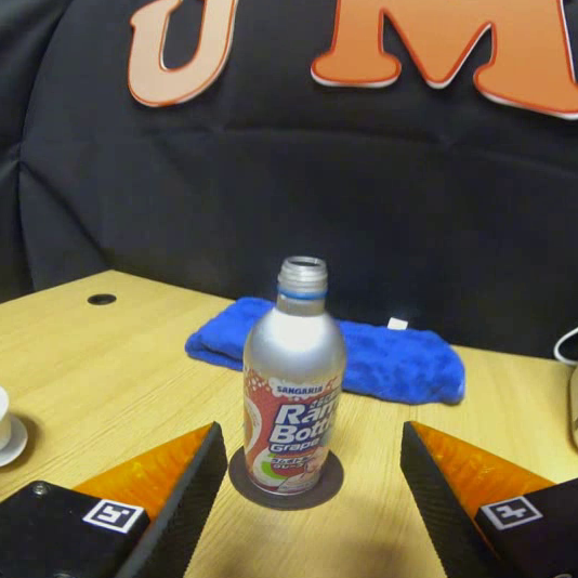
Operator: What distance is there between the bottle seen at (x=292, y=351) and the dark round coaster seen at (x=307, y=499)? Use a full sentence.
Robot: A string stretched from the bottle seen at (x=292, y=351) to the dark round coaster seen at (x=307, y=499) would measure 0.16 metres.
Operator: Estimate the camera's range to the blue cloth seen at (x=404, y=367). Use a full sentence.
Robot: As far as I can tell, the blue cloth seen at (x=404, y=367) is 0.38 metres from the camera.
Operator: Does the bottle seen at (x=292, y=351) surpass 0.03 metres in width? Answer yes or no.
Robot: yes
